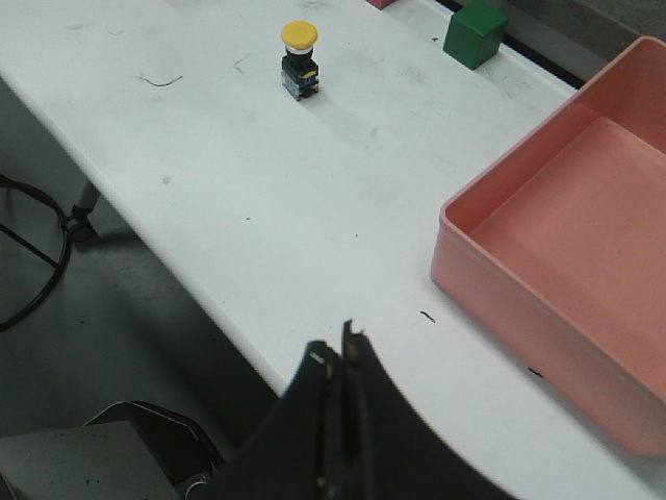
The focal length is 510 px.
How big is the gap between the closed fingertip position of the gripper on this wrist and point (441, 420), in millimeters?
324

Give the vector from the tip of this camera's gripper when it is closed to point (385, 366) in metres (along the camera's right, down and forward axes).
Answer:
(0.044, 0.075, 0.313)

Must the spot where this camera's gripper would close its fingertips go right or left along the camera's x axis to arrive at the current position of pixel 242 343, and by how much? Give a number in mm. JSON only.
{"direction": "left", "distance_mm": 77}

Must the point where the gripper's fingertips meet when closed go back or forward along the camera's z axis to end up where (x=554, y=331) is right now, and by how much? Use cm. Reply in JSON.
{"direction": "forward", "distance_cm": 24.8}

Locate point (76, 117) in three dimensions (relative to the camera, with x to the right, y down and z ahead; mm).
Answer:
(-271, -129, 552)

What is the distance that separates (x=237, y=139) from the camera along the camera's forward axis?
54.7 centimetres

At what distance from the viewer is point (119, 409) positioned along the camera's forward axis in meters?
1.025

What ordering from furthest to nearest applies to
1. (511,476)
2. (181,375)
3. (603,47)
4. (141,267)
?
1. (141,267)
2. (181,375)
3. (603,47)
4. (511,476)

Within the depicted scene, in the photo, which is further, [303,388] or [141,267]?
[141,267]

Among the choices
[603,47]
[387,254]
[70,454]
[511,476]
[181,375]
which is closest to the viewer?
[511,476]

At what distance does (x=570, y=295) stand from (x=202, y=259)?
33.4 centimetres

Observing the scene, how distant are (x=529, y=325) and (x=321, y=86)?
1.161 feet

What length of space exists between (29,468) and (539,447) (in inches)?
22.46

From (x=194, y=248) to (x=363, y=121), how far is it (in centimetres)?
23.3

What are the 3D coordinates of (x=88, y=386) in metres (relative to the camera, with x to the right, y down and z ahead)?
(-0.556, 0.344, 1.192)

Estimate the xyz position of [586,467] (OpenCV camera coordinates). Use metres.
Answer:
(0.195, 0.174, 0.392)

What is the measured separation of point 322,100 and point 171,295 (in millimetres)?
884

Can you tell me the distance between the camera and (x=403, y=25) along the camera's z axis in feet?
2.136

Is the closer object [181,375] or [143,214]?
[143,214]

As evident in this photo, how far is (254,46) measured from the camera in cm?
62.2

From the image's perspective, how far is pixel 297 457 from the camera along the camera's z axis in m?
0.070

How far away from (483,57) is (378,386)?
1.956 feet

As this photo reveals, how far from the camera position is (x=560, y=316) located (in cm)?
34.7

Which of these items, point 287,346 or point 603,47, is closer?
point 287,346

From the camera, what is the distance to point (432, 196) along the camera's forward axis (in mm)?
519

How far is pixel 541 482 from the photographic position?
1.267 feet

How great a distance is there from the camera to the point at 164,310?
4.233 ft
